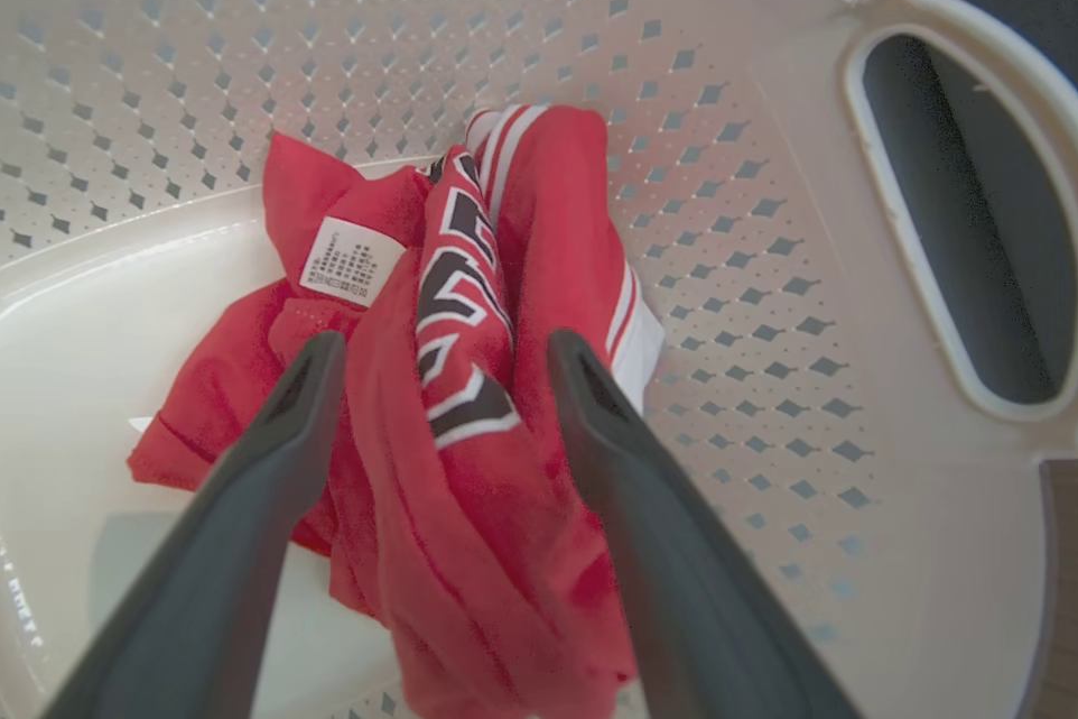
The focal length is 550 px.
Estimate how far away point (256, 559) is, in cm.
6.6
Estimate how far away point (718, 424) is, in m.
0.196
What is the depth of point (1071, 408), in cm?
11.2
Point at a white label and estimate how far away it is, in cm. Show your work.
Location: (350, 264)
Endpoints: (341, 299), (365, 227)
Apparent size = sqrt((365 - 341)^2 + (299 - 227)^2) = 76 px
Real size ≈ 2.5 cm
Distance = focal length * real size / apparent size = 550 * 2.5 / 76 = 18.1 cm
